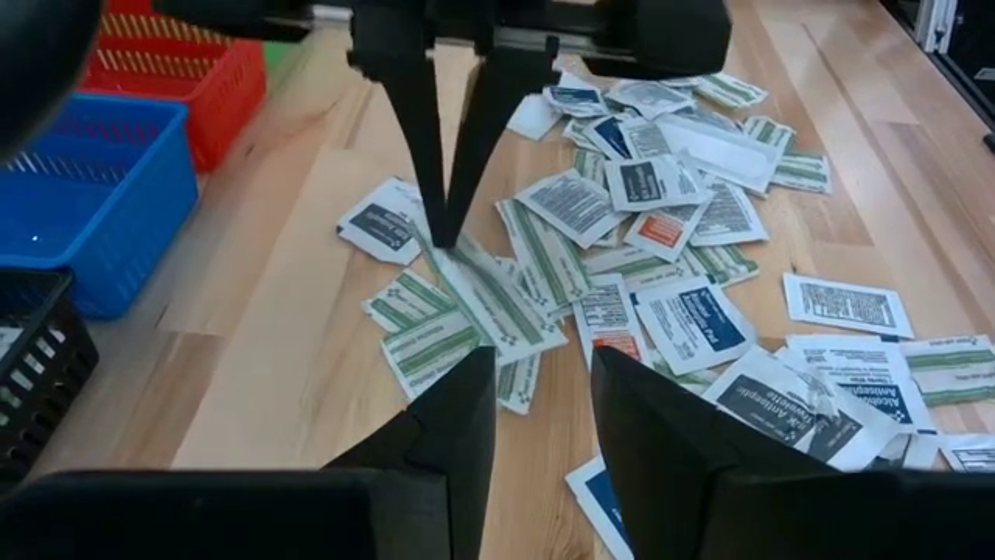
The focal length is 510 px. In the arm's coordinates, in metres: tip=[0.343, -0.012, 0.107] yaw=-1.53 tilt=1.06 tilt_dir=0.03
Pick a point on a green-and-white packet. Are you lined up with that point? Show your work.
Green-and-white packet: pixel (952, 363)
Where the gripper would land, going straight down: (527, 527)
Error right in the picture ≈ 0.219 m
Error up in the picture ≈ 0.078 m
Picture right, in the arm's axes = (cos(yaw), sin(yaw)) = (cos(-1.53), sin(-1.53)) = (0.041, -0.999)
Picture up, in the arm's axes = (-sin(yaw), cos(yaw)) = (0.999, 0.041)
Move = error right × picture right + error up × picture up = 0.219 × (0.041, -0.999) + 0.078 × (0.999, 0.041) = (0.087, -0.216) m
Goal = tip + move = (0.343, -0.012) + (0.087, -0.216) = (0.430, -0.228) m
Distance to move = √(0.087² + (-0.216)²) = 0.233 m
Lined up (within 0.02 m)? 0.233 ≥ 0.02, so no
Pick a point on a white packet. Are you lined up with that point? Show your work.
White packet: pixel (700, 329)
Where the gripper would land, going straight down: (527, 527)
Error right in the picture ≈ 0.093 m
Error up in the picture ≈ 0.095 m
Picture right, in the arm's axes = (cos(yaw), sin(yaw)) = (cos(-1.53), sin(-1.53)) = (0.041, -0.999)
Picture up, in the arm's axes = (-sin(yaw), cos(yaw)) = (0.999, 0.041)
Move = error right × picture right + error up × picture up = 0.093 × (0.041, -0.999) + 0.095 × (0.999, 0.041) = (0.099, -0.089) m
Goal = tip + move = (0.343, -0.012) + (0.099, -0.089) = (0.442, -0.101) m
Distance to move = √(0.099² + (-0.089)²) = 0.133 m
Lined up (within 0.02 m)? 0.133 ≥ 0.02, so no
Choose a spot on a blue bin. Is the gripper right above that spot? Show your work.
Blue bin: pixel (104, 231)
Where the gripper would land, going straight down: (527, 527)
Error right in the picture ≈ -0.179 m
Error up in the picture ≈ 0.101 m
Picture right, in the arm's axes = (cos(yaw), sin(yaw)) = (cos(-1.53), sin(-1.53)) = (0.041, -0.999)
Picture up, in the arm's axes = (-sin(yaw), cos(yaw)) = (0.999, 0.041)
Move = error right × picture right + error up × picture up = -0.179 × (0.041, -0.999) + 0.101 × (0.999, 0.041) = (0.094, 0.183) m
Goal = tip + move = (0.343, -0.012) + (0.094, 0.183) = (0.437, 0.171) m
Distance to move = √(0.094² + 0.183²) = 0.206 m
Lined up (within 0.02 m)? 0.206 ≥ 0.02, so no
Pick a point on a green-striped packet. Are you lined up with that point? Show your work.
Green-striped packet: pixel (426, 349)
Where the gripper would land, going straight down: (527, 527)
Error right in the picture ≈ -0.046 m
Error up in the picture ≈ 0.079 m
Picture right, in the arm's axes = (cos(yaw), sin(yaw)) = (cos(-1.53), sin(-1.53)) = (0.041, -0.999)
Picture up, in the arm's axes = (-sin(yaw), cos(yaw)) = (0.999, 0.041)
Move = error right × picture right + error up × picture up = -0.046 × (0.041, -0.999) + 0.079 × (0.999, 0.041) = (0.077, 0.049) m
Goal = tip + move = (0.343, -0.012) + (0.077, 0.049) = (0.420, 0.037) m
Distance to move = √(0.077² + 0.049²) = 0.091 m
Lined up (within 0.02 m)? 0.091 ≥ 0.02, so no
